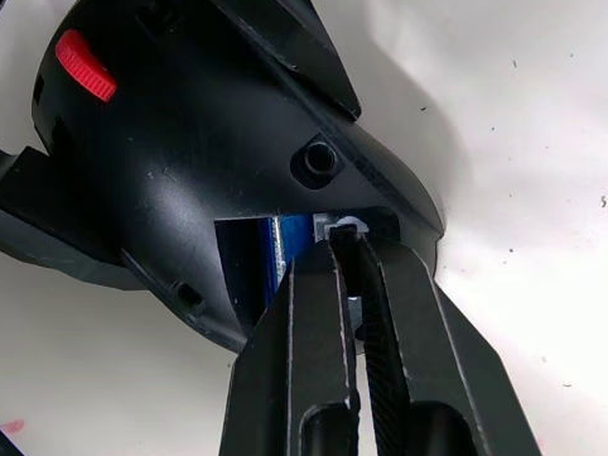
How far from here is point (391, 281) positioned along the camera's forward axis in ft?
0.261

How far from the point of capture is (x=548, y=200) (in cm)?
11.9

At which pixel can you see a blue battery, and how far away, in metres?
(270, 246), 0.111 metres

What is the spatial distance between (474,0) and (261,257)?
0.251 ft

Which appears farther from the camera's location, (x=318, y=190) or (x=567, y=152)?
(x=567, y=152)

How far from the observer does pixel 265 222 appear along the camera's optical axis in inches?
4.31

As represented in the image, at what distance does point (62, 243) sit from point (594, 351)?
0.129 metres

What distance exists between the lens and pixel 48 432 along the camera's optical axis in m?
0.158

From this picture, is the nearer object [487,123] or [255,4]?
[255,4]

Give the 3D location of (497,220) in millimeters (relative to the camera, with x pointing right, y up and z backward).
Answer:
(47, 2, -121)

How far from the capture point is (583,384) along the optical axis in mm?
126

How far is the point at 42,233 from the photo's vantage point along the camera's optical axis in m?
0.101

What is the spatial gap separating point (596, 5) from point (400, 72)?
0.044 m

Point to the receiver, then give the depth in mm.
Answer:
(344,225), 105 mm

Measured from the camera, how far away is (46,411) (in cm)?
15.7

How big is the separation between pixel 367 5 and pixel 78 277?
0.092 metres

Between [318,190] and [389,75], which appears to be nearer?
[318,190]

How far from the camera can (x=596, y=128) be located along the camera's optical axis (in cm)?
11.4

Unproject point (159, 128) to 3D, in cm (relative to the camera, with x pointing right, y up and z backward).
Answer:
(-2.9, 2.0, -9.9)
